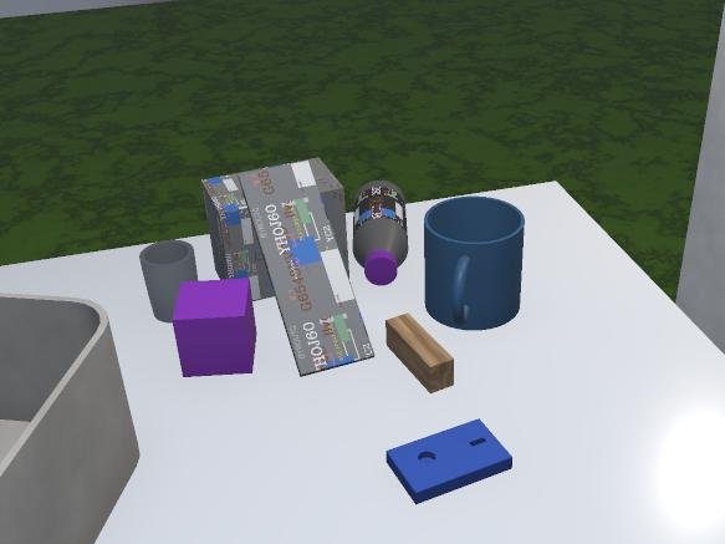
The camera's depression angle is 31°.
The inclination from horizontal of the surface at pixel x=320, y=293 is 37°.
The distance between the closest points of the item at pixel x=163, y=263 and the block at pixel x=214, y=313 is 25 millimetres.
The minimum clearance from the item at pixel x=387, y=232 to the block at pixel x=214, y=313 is 109 millimetres.
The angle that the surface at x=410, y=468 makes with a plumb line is 90°.
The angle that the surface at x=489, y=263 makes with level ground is 90°.
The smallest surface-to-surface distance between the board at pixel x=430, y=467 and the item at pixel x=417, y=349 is 54 millimetres.
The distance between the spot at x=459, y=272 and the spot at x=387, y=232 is 131 millimetres.
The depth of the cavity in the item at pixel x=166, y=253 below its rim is 55 millimetres.
